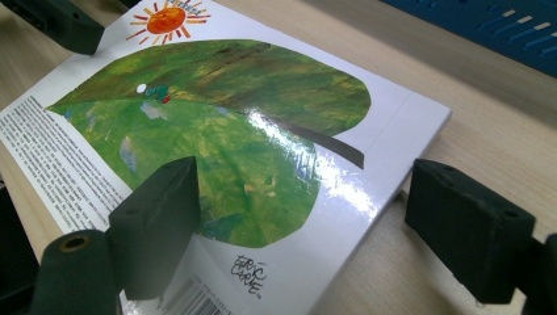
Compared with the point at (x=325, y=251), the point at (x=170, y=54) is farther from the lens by 61 millimetres.
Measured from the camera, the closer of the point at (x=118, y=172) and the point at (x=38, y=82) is the point at (x=118, y=172).
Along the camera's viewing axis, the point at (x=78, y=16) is 137 millimetres out.
